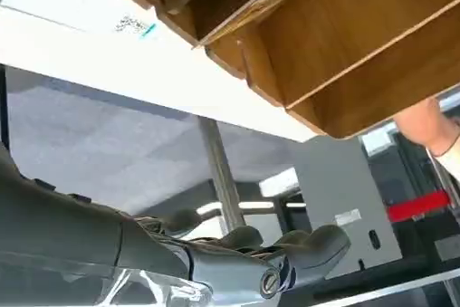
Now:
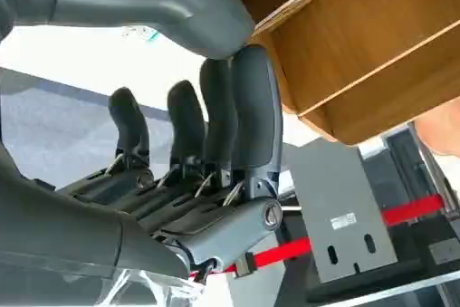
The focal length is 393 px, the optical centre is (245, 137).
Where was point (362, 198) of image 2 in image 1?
[367, 195]
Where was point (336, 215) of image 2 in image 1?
[340, 212]
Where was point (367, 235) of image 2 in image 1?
[371, 231]
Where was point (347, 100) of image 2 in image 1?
[337, 93]
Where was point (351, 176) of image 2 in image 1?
[356, 172]
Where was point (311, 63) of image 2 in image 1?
[299, 55]
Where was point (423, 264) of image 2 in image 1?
[428, 261]
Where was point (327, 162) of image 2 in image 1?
[332, 159]
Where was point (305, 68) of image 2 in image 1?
[293, 60]
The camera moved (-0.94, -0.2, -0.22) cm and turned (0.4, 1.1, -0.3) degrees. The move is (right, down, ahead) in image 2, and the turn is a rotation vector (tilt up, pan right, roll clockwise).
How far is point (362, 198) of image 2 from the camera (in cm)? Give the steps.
Match in image 1: (367, 195)
Lens distortion: small
With the camera's turn undone = (367, 195) rotated by (-0.4, -1.1, 0.3) degrees = (359, 198)
Disparity in x = 359 - 362 = -3 px, too small to triangulate
Estimated depth ≈ 101.3 cm
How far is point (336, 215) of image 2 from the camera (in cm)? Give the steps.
Match in image 1: (340, 212)
Lens distortion: small
With the camera's turn undone = (340, 212) rotated by (-0.4, -1.1, 0.3) degrees = (332, 215)
Disparity in x = 332 - 336 = -4 px, too small to triangulate
Estimated depth ≈ 102.6 cm
